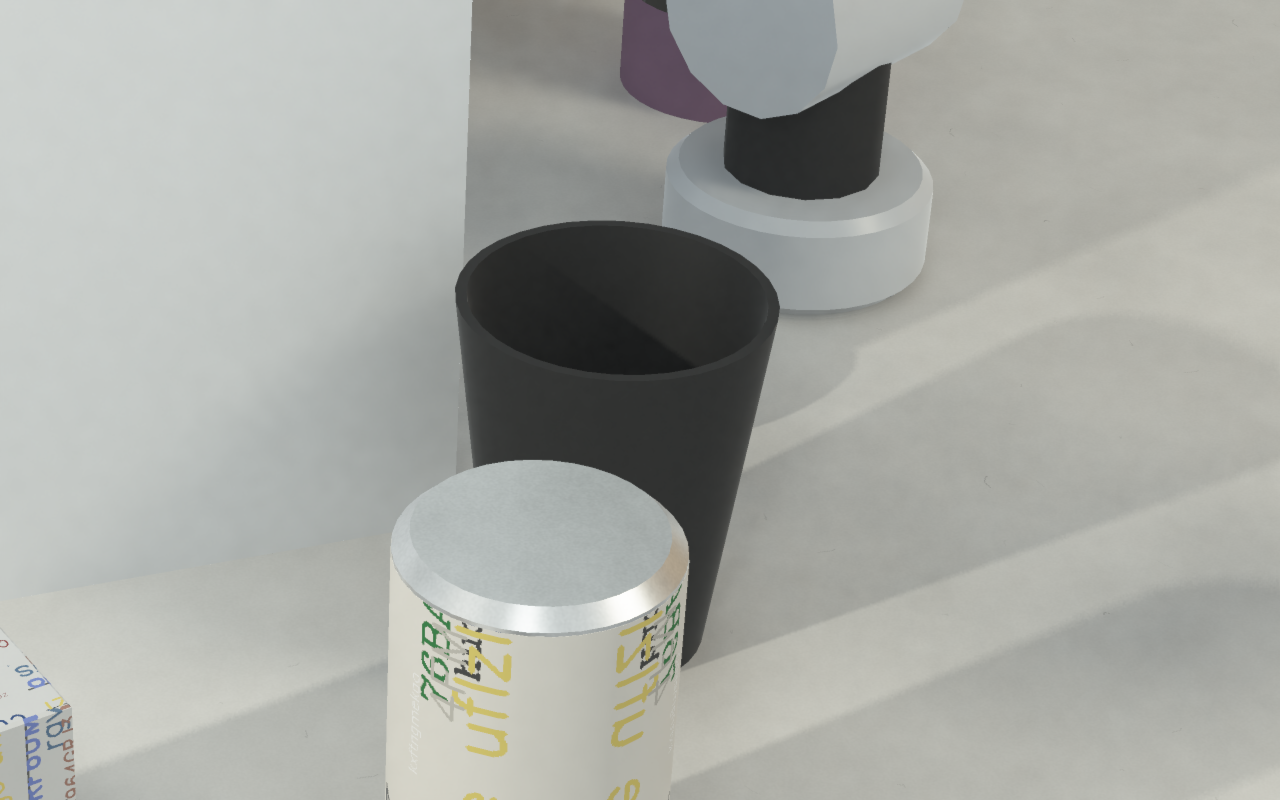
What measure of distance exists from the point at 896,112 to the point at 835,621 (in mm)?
334

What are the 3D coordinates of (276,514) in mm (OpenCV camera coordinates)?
(-103, 33, 869)

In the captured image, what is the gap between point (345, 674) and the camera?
828mm

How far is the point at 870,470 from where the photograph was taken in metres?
0.93

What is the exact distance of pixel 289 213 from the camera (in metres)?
0.82

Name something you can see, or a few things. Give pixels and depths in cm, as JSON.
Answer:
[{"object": "cup", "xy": [622, 328], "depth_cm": 84.6}]

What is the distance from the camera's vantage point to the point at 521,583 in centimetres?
65.7

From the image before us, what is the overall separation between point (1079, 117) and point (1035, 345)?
0.584 feet

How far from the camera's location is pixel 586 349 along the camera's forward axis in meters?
0.85

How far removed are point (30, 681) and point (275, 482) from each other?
7.44 inches

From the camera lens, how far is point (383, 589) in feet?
2.83

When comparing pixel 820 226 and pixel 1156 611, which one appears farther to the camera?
pixel 820 226

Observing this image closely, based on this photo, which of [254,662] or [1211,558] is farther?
[1211,558]

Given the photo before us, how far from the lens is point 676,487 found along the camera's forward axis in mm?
791

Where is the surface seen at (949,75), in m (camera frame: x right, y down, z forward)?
(0.119, -0.125, 1.179)

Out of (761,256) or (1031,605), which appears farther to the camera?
(761,256)

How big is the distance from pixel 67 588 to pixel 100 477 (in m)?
0.04

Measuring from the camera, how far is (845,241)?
996mm
